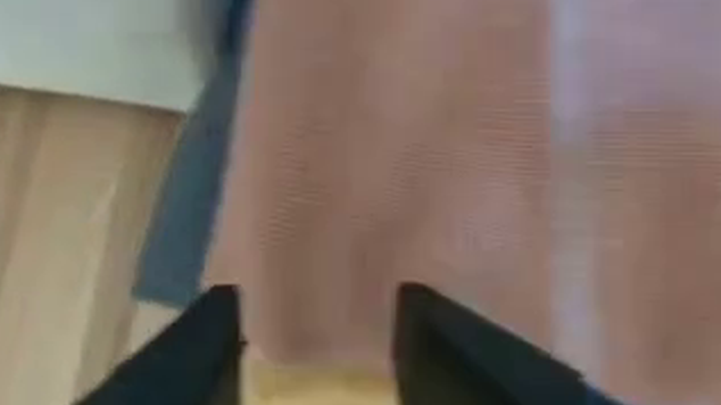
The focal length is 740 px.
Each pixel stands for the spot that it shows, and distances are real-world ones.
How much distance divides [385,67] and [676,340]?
6.5 cm

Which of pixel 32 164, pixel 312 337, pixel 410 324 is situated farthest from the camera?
pixel 32 164

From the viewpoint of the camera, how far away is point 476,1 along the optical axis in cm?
13.9

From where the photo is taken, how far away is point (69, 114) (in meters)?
0.200

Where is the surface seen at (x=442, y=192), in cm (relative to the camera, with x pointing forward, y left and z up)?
(12.9, -1.3, 0.2)

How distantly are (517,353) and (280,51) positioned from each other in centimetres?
6.8

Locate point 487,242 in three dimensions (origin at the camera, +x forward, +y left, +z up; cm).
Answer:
(12.7, -2.0, -0.7)

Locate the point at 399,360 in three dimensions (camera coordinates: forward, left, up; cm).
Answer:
(10.1, -0.5, -2.1)

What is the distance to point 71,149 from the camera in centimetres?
19.8

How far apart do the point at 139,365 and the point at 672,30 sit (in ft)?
0.366

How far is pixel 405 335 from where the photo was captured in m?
0.098

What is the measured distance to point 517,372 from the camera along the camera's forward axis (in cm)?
7.9

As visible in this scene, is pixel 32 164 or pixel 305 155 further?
pixel 32 164

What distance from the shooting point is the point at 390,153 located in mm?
129

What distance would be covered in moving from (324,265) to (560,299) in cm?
3.8

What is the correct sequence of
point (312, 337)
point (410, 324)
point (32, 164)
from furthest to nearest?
point (32, 164), point (312, 337), point (410, 324)

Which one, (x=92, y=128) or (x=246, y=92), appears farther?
(x=92, y=128)

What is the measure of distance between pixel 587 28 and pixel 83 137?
5.21 inches

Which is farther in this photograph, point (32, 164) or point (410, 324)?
point (32, 164)

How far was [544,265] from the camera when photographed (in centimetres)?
12.7

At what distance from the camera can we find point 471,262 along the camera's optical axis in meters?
0.127

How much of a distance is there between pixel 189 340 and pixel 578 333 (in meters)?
0.070

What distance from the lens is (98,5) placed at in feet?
0.424
